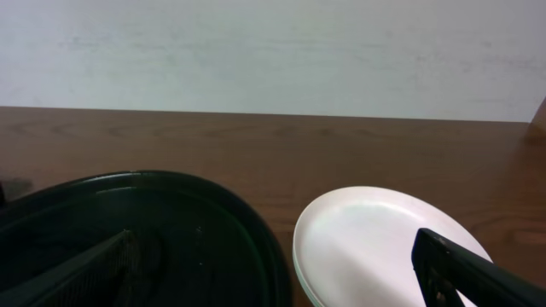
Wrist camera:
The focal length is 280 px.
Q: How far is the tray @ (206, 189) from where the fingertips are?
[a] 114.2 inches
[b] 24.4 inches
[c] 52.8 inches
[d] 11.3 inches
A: [d] 11.3 inches
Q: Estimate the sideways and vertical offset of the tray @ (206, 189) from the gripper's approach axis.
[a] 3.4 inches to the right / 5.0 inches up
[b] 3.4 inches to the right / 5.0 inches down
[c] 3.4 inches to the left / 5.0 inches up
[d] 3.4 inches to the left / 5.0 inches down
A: [d] 3.4 inches to the left / 5.0 inches down
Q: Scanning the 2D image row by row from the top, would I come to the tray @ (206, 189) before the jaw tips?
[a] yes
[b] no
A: [a] yes
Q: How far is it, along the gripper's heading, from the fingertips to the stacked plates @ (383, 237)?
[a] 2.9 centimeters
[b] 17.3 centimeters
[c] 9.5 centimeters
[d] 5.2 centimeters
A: [b] 17.3 centimeters
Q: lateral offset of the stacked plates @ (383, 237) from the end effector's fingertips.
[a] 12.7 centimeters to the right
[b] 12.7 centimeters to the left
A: [a] 12.7 centimeters to the right
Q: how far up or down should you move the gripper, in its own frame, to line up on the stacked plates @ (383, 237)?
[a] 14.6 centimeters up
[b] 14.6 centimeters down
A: [b] 14.6 centimeters down
